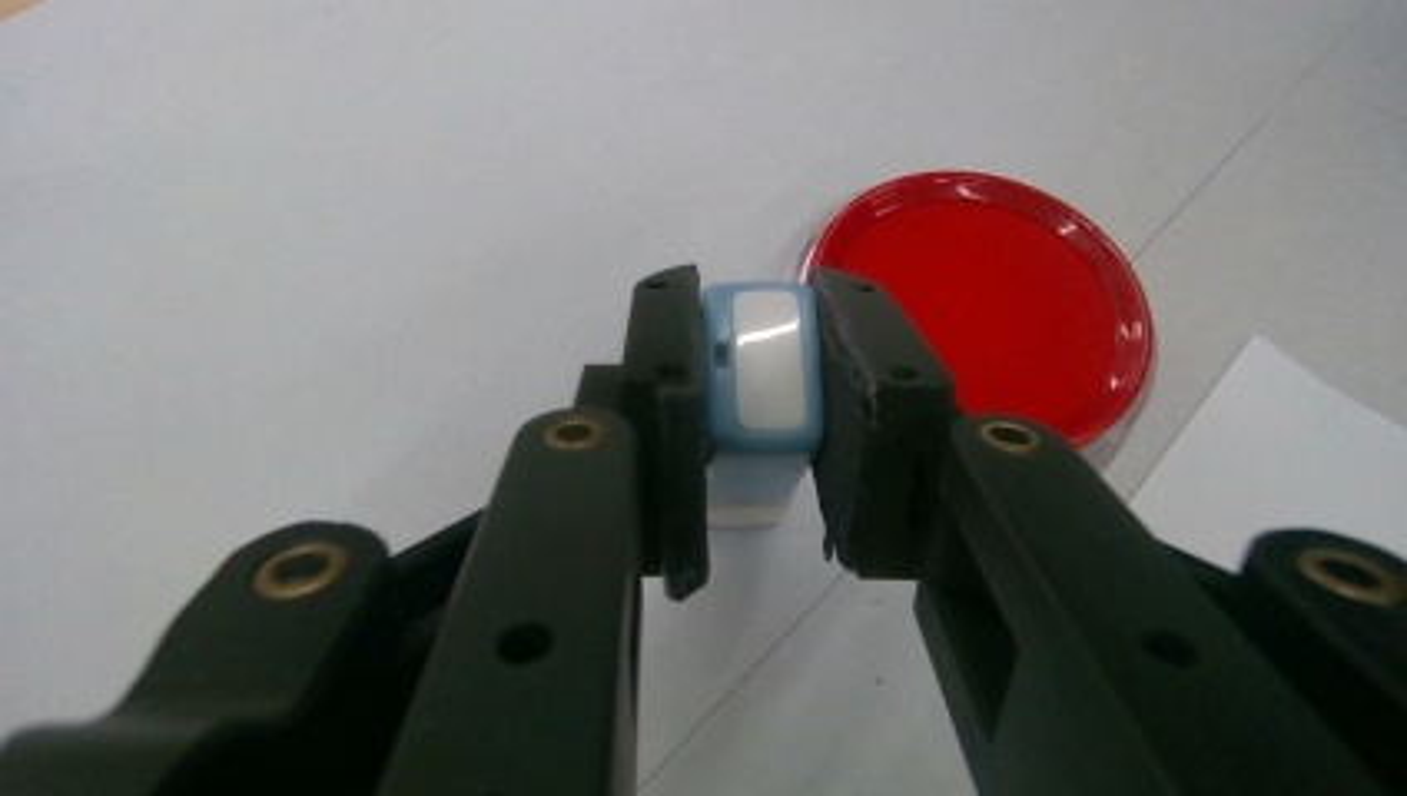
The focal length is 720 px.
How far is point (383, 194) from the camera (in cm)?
19.1
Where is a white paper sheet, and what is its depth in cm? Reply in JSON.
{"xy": [1285, 459], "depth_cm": 15.7}
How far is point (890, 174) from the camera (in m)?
0.19
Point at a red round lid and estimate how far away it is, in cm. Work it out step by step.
Pixel: (1010, 276)
Opposite edges: (874, 189), (1134, 401)
Size in pixels = sqrt((1134 - 874)^2 + (401 - 189)^2) = 335 px
True size ≈ 7.3 cm
Distance from the camera = focal length * true size / size in pixels = 720 * 7.3 / 335 = 15.7 cm
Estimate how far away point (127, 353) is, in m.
0.17
